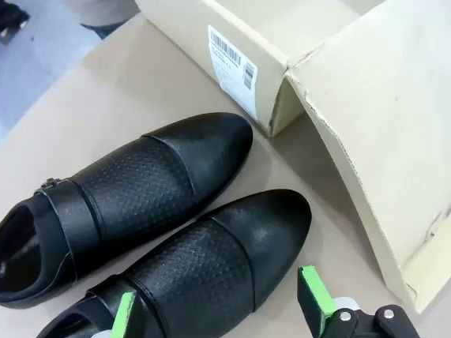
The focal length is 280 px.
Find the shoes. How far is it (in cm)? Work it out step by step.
Location: (144, 190)
Edge pixels: (86, 167), (132, 249)
Span in pixels = √((132 - 86)² + (249 - 167)²) = 94 px
True span ≈ 7.2 cm
Distance = focal length · true span / span in pixels = 280 · 7.2 / 94 = 21.4 cm
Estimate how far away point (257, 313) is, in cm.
23.4
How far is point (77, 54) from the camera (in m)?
1.32
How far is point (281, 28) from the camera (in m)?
0.26
